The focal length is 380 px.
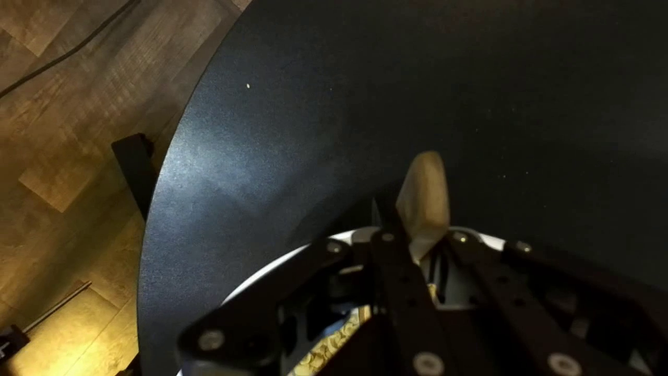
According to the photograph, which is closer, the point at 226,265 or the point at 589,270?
the point at 589,270

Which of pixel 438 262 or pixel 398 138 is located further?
pixel 398 138

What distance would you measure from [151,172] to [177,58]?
338 millimetres

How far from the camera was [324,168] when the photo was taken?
39.8cm

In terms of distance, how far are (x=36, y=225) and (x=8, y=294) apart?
0.242 metres

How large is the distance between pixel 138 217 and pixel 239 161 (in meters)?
0.930

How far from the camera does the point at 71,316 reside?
1203 mm

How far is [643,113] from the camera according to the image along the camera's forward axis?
1.314 feet

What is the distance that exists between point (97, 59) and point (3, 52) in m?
0.259

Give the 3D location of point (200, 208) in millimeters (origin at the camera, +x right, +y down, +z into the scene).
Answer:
(-142, 20, 400)

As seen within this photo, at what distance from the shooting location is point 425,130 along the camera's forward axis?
39.6cm

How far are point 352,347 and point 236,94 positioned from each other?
0.341m

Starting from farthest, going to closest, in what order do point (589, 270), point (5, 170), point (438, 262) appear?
point (5, 170)
point (438, 262)
point (589, 270)

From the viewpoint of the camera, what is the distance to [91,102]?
1.117 metres

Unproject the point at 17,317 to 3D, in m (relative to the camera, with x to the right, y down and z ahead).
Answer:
(-0.994, 0.400, 1.194)

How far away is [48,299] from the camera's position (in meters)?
1.192

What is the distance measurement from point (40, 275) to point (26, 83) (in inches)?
22.70

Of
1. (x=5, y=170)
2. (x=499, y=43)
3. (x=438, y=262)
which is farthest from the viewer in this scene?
(x=5, y=170)

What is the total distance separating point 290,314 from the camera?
0.096m

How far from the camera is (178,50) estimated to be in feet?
3.632

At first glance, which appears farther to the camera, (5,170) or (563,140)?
(5,170)

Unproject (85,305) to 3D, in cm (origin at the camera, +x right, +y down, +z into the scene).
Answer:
(-78.5, 36.6, 120.0)

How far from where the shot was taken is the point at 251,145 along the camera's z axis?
0.392 meters
